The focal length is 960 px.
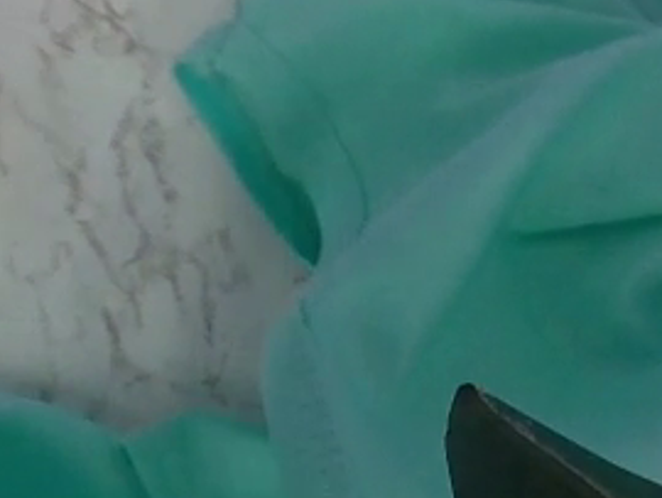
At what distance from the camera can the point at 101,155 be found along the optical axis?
27.6 cm

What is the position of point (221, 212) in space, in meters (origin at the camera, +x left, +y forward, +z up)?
(0.032, 0.280, 0.011)

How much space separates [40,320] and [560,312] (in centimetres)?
14.2

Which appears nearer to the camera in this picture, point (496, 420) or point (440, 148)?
point (496, 420)

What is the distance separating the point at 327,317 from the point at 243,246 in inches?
3.10

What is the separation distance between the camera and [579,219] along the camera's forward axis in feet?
0.807

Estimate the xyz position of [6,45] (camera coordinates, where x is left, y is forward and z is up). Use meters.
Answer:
(0.096, 0.274, 0.060)

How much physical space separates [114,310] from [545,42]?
137 millimetres

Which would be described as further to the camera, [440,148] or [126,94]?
[126,94]

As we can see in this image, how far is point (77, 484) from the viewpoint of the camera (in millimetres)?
235

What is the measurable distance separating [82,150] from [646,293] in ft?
0.511

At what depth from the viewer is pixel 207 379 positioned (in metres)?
0.276

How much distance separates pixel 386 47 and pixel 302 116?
0.028 metres

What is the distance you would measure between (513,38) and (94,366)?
0.475 feet

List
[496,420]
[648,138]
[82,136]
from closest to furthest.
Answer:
1. [496,420]
2. [648,138]
3. [82,136]

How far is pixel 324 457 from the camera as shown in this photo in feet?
0.641

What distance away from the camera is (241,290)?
27.9 centimetres

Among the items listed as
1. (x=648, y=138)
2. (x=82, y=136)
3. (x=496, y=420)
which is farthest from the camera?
(x=82, y=136)

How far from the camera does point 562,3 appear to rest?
0.258 metres

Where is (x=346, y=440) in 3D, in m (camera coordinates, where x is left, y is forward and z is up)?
(-0.003, 0.196, -0.039)

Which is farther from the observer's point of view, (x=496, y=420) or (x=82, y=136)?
(x=82, y=136)

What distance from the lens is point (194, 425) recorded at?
24.9 cm

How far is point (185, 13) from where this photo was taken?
28.2cm
